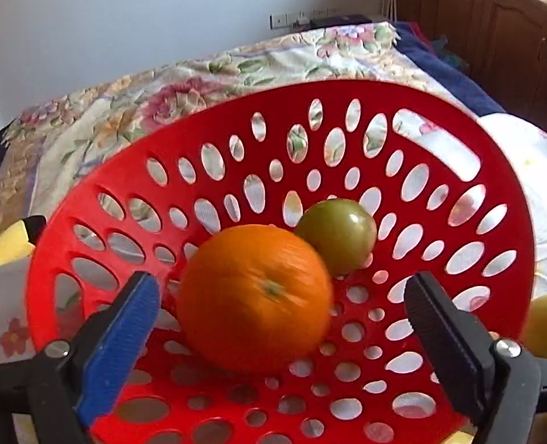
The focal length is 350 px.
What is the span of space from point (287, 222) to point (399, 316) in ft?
0.36

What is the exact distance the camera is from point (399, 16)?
1743 millimetres

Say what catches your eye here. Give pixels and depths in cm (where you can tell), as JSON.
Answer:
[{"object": "red perforated basket", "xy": [470, 168]}, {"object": "green fruit", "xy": [336, 233], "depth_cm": 20.2}, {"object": "large orange", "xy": [256, 299], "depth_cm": 14.1}]

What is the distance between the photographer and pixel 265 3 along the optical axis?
1638 millimetres

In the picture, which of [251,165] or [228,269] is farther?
[251,165]

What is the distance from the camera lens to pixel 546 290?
0.21m

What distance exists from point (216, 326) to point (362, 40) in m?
1.17

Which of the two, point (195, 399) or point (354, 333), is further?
point (354, 333)

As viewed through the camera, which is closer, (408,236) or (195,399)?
(195,399)

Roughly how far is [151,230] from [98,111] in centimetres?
89.3

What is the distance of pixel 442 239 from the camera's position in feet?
0.61

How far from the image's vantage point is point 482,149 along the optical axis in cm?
16.6

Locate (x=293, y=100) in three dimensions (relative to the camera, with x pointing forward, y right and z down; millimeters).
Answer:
(235, 14, -85)

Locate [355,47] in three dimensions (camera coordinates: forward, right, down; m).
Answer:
(1.035, 0.270, -0.570)

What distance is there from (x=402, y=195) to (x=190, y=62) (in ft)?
3.37

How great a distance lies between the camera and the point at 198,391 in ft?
0.51

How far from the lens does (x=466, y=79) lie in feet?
2.99

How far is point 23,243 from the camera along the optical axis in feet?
1.69
